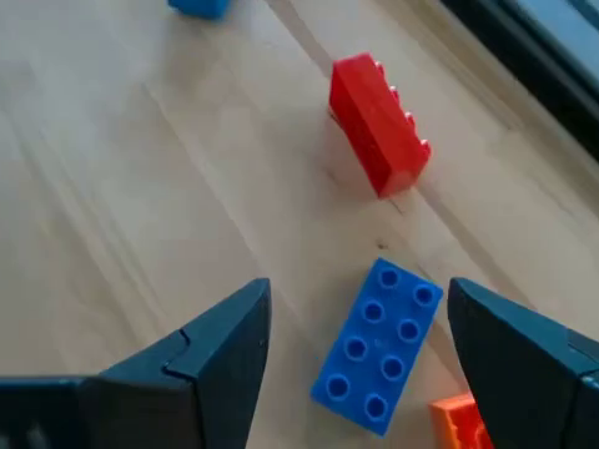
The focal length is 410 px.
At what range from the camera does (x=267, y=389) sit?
178 mm

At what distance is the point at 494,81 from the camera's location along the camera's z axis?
24.3cm

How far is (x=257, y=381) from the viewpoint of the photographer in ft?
0.30

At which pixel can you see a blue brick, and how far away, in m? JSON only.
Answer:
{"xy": [377, 343], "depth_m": 0.163}

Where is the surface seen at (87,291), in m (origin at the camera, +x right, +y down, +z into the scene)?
(-0.097, 0.031, 0.191)

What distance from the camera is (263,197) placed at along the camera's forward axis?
21.2cm

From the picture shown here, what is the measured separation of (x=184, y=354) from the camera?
0.217ft

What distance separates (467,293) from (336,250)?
113mm

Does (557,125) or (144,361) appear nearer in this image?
(144,361)

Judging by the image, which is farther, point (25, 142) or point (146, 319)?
point (25, 142)

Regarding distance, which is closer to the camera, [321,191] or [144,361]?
[144,361]

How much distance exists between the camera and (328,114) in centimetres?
22.9

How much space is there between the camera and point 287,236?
206 millimetres

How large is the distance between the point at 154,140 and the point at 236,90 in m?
0.05

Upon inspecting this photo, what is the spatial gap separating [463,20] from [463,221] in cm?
14.1

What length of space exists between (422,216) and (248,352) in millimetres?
150

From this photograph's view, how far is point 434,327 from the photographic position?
18.6 cm

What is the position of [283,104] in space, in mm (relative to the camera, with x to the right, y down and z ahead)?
(-8, -68, 231)
